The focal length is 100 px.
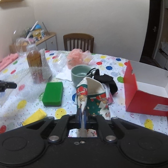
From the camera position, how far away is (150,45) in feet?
7.302

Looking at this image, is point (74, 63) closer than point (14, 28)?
Yes

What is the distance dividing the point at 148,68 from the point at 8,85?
53.7cm

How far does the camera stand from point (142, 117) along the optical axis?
28.3 centimetres

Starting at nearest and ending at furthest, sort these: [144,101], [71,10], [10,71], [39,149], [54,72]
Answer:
[39,149]
[144,101]
[54,72]
[10,71]
[71,10]

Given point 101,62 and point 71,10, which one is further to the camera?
point 71,10

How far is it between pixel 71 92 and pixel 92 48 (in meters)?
0.937

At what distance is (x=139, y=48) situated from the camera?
1.119m

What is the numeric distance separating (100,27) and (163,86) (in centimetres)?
102.0

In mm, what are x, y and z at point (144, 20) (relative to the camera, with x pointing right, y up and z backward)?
(767, 821, -847)

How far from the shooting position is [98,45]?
48.58 inches

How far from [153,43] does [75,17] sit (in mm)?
2507

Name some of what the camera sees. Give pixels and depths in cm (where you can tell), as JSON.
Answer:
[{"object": "wooden chair", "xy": [77, 42], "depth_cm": 123.4}, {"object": "black cloth", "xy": [105, 80], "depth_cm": 34.2}, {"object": "open red box", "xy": [153, 93]}, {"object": "green mug", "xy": [80, 74]}, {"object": "green sponge", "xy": [53, 93], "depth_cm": 33.3}, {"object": "yellow sponge", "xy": [35, 117], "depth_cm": 27.1}]

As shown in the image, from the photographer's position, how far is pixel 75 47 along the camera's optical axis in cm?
129.7

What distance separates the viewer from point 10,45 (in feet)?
2.501

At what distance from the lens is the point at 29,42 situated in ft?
2.673

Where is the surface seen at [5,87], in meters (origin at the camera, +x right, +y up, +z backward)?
(-0.197, -0.007, -0.181)

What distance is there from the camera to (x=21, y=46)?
71.2cm
